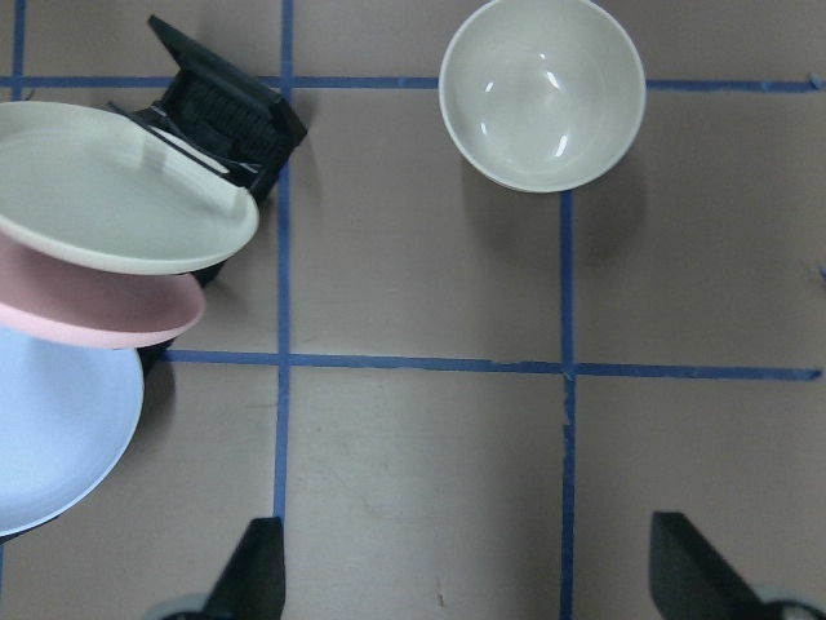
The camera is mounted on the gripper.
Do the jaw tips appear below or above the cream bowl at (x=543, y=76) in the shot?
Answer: below
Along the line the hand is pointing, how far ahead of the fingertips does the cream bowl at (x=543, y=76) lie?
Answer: 359 millimetres
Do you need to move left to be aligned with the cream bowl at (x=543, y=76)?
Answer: no
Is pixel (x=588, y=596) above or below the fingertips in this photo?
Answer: below
